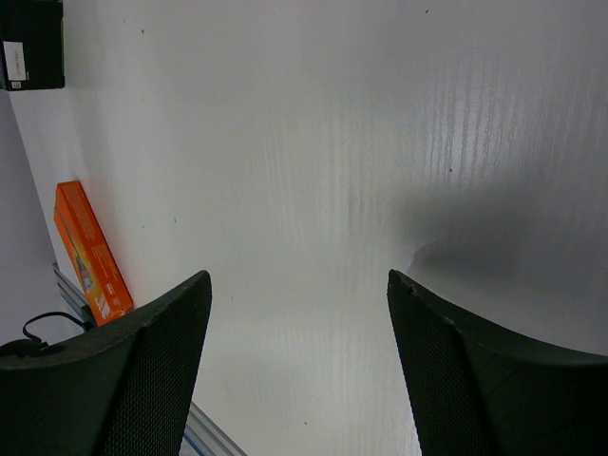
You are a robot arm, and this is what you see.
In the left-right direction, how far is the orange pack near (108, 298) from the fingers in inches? left 8.8 in
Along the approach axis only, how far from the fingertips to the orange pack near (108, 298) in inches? 5.4 in
